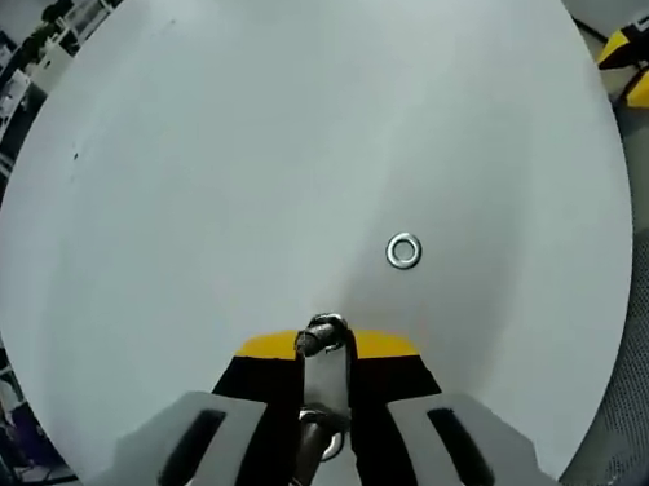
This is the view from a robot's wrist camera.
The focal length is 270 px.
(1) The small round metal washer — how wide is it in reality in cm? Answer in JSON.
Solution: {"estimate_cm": 2.0}
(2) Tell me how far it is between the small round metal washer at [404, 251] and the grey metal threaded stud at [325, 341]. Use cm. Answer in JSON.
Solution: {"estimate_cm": 6.4}
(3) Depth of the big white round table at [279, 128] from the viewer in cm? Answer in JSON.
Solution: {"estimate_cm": 18.5}
